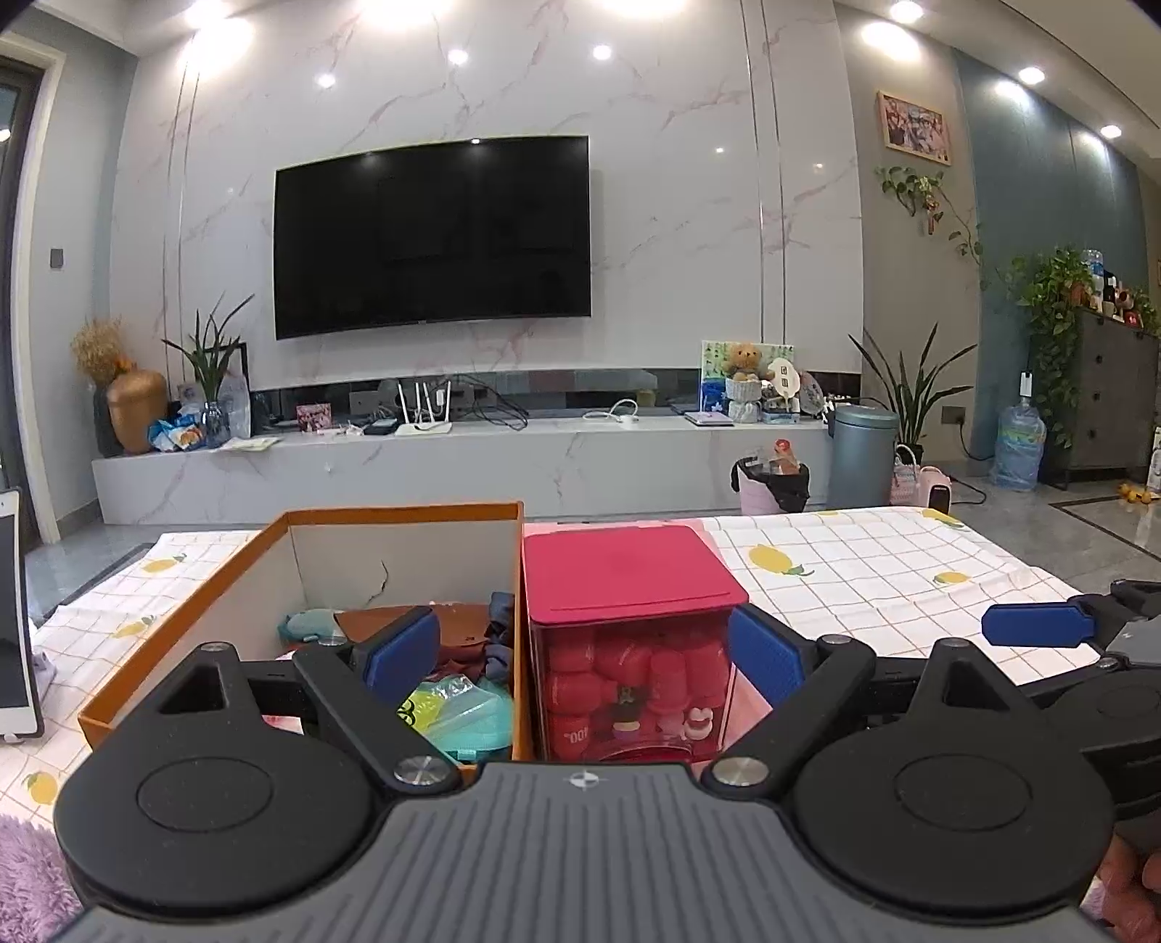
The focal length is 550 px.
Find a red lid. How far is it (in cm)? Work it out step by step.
Pixel: (594, 574)
Endpoints: (526, 580), (723, 565)
Size in pixels = sqrt((723 - 526)**2 + (580 - 565)**2) = 198 px
True size ~ 11.8 cm
Distance from the camera = focal length * true size / size in pixels = 550 * 11.8 / 198 = 32.8 cm
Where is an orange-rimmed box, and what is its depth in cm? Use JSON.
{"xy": [336, 558], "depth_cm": 43.0}
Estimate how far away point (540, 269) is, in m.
1.762
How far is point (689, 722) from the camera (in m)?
0.298
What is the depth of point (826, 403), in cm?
192.5
